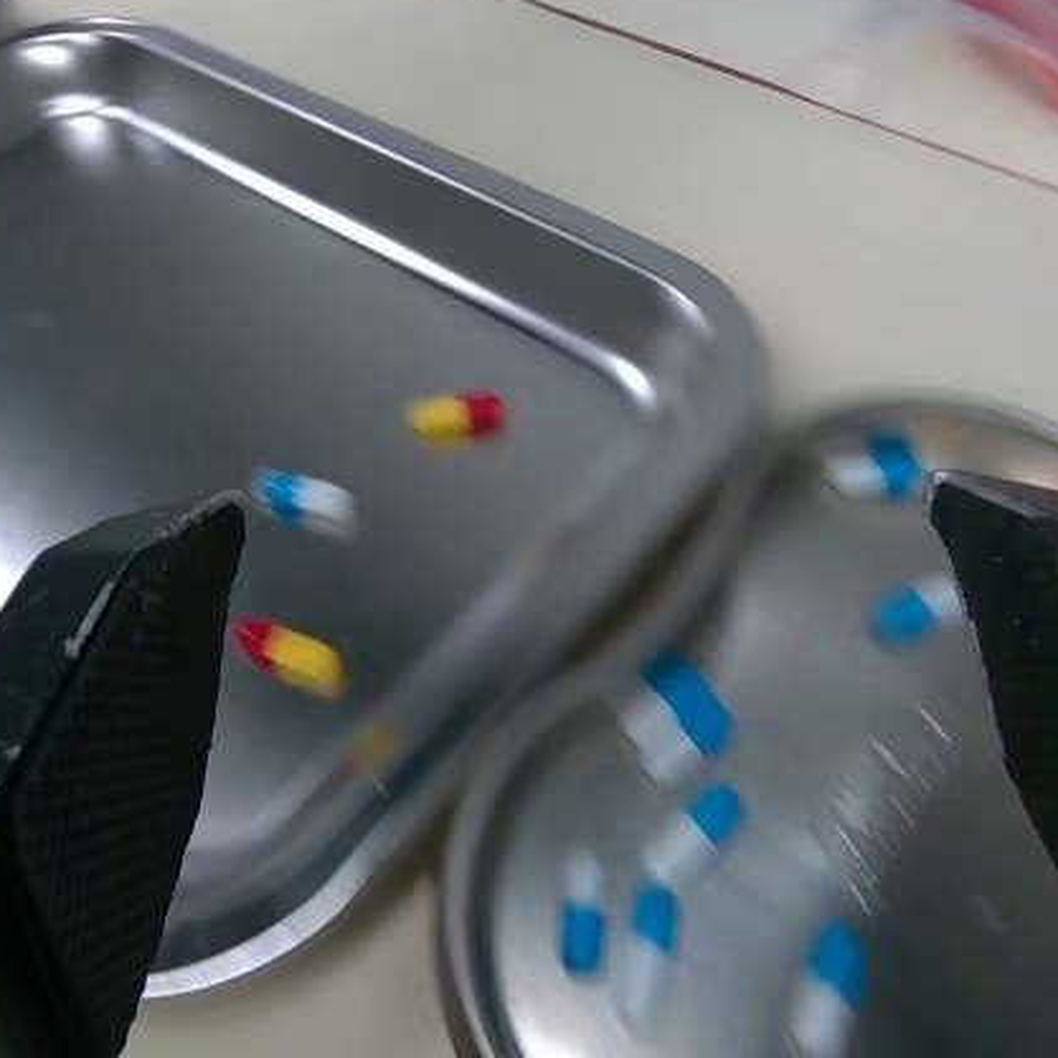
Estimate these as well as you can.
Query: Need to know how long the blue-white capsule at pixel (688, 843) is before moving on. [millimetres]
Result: 22 millimetres
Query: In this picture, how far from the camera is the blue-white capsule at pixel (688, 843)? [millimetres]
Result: 180 millimetres
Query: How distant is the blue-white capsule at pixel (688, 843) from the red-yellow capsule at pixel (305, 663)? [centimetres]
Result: 8.5 centimetres
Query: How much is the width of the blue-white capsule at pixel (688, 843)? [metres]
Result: 0.010 metres
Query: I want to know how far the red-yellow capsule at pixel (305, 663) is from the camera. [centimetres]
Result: 21.0 centimetres
